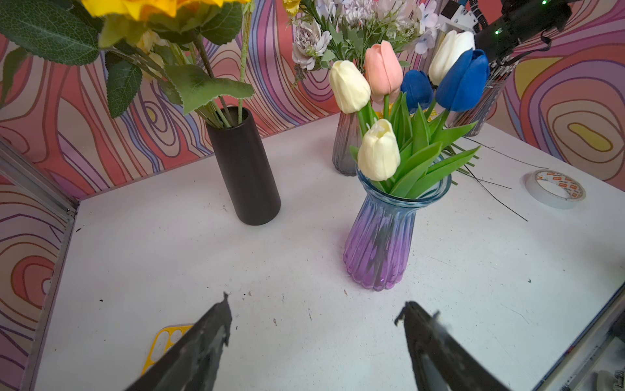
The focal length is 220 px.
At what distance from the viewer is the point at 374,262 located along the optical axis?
1.028ft

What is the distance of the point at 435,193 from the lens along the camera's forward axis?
22.2cm

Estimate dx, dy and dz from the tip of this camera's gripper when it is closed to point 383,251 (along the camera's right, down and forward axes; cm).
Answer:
(9.5, 2.5, 20.1)

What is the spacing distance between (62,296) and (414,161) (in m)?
0.598

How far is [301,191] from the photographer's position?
52.2 centimetres

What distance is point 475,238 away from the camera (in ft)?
1.387

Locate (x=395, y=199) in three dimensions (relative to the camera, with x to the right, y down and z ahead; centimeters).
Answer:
(7.9, 0.7, 21.1)

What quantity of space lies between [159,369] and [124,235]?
1.764 feet

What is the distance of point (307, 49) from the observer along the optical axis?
1.091ft

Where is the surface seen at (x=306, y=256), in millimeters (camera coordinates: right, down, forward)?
(-15, 114, 412)

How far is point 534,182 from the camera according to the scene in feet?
1.593

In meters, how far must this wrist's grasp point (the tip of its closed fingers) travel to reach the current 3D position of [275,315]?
0.293

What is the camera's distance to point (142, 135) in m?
0.549

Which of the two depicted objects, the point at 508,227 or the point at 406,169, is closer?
the point at 406,169

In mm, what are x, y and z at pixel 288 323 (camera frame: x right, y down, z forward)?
(-40, 192, 340)

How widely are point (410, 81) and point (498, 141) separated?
1.797ft

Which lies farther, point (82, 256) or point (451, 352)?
point (82, 256)

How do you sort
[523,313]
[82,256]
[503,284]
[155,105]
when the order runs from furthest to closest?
[155,105] > [82,256] > [503,284] > [523,313]

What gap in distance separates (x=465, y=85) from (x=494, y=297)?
0.347 m

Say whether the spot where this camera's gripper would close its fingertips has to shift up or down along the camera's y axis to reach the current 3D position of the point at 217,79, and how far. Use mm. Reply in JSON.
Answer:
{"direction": "up", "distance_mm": 136}

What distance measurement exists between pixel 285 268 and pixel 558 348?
414 millimetres

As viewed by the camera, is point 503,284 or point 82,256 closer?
point 503,284

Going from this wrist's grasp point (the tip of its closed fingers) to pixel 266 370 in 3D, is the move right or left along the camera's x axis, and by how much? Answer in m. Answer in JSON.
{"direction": "left", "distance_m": 0.067}

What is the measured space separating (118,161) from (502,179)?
0.946 meters

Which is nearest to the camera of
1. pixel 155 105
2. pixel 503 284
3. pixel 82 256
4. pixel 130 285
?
pixel 503 284

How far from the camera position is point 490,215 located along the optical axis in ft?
1.489

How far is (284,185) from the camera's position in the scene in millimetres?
537
